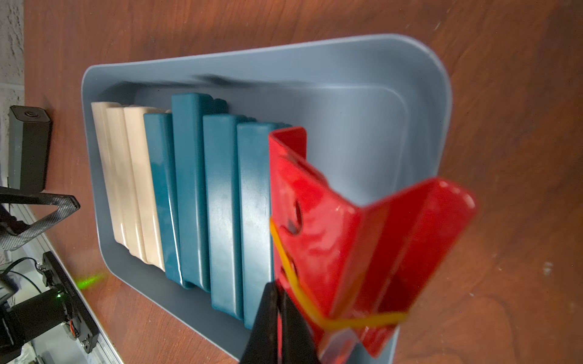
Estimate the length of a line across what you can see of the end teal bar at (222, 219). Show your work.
True size ≈ 13.2 cm
Endpoints: (221, 310), (225, 114)
Size in the image = √((225 − 221)² + (310 − 114)²) = 196 px
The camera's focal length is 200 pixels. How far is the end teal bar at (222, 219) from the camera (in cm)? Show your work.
Distance = focal length × true size / size in the image = 200 × 13.2 / 196 = 13.5 cm
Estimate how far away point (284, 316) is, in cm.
7.7
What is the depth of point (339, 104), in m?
0.125
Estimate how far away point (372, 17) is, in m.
0.113
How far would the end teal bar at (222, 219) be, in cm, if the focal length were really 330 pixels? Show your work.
Distance = focal length × true size / size in the image = 330 × 13.2 / 196 = 22.2 cm
